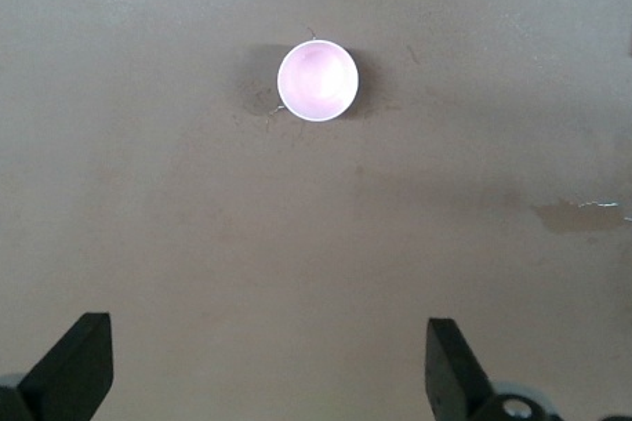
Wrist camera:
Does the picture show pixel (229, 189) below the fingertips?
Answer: No.
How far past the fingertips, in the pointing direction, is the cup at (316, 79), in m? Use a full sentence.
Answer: The approach depth from the fingertips to the cup at (316, 79) is about 0.403m.
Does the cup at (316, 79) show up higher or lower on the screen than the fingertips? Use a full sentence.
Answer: In the picture, the cup at (316, 79) appears higher than the fingertips.
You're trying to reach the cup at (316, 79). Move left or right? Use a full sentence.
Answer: For alignment with the cup at (316, 79), the direction of travel is right.
